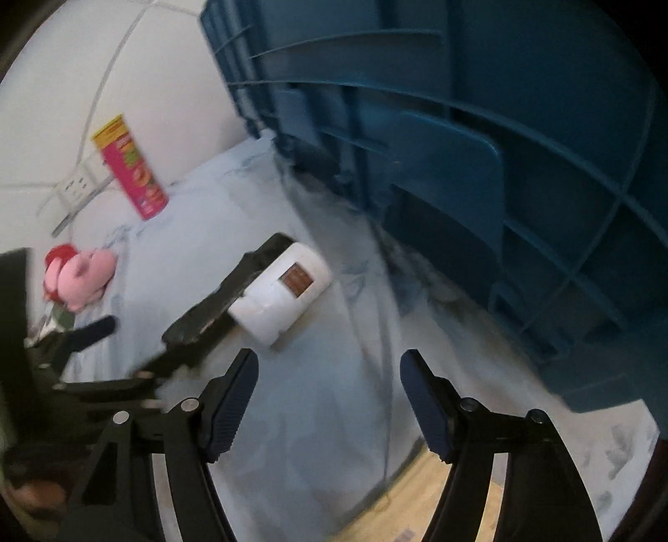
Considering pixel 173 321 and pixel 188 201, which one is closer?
pixel 173 321

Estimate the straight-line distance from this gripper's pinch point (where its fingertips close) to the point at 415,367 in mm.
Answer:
49

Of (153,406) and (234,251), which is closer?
(153,406)

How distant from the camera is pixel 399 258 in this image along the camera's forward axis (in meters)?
0.230

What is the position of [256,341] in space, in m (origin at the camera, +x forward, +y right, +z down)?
(0.209, -0.061, 0.048)

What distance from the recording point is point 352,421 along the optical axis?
160 mm

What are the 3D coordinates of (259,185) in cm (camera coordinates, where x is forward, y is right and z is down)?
(35.5, -10.3, -14.9)

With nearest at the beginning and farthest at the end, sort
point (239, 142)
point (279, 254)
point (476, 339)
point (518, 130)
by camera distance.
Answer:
1. point (518, 130)
2. point (476, 339)
3. point (279, 254)
4. point (239, 142)

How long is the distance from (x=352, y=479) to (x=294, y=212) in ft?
0.820

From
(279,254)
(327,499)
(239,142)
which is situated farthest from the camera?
(239,142)

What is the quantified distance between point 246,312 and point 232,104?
0.530m

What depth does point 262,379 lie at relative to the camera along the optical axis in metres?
0.188

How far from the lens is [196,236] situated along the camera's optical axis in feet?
1.023

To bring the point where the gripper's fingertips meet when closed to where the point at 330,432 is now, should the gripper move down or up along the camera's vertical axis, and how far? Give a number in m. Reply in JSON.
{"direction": "down", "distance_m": 0.065}

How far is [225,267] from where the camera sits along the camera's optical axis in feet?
0.870

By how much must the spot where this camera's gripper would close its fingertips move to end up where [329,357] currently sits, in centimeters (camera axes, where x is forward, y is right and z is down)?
(6.0, -0.1, 1.8)

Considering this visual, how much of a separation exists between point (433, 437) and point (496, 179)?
3.30 inches

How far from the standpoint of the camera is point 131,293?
27.5 centimetres

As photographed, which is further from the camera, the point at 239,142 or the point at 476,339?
the point at 239,142

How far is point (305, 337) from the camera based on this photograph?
0.203 metres

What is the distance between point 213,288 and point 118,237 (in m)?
0.338

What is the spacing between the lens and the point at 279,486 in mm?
137

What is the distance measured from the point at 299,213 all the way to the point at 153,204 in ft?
1.019

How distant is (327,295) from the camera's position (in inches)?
8.58

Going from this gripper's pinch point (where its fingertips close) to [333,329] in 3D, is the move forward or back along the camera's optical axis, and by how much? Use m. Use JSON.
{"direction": "forward", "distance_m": 0.072}

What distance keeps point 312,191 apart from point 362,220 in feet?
0.240

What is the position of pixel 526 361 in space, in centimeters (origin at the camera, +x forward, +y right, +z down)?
(15.4, 15.7, 6.0)
